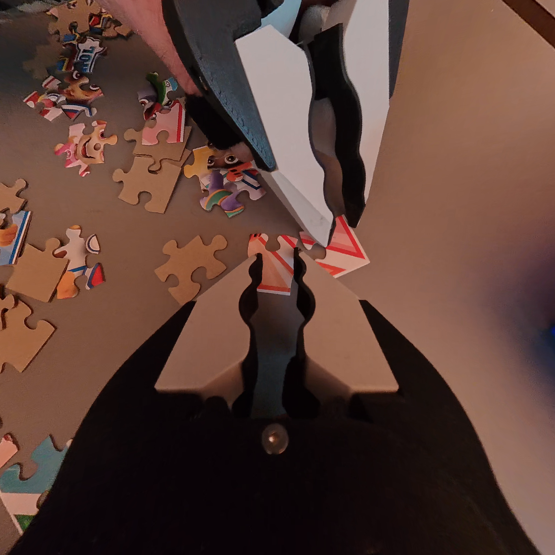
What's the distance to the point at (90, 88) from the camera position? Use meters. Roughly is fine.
0.20 m
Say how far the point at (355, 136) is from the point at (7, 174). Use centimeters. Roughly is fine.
27 cm
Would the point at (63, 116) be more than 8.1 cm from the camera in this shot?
yes
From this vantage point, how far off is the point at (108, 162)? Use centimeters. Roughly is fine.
18 cm
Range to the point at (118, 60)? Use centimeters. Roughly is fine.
21 cm
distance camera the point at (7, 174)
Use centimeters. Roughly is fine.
19 cm
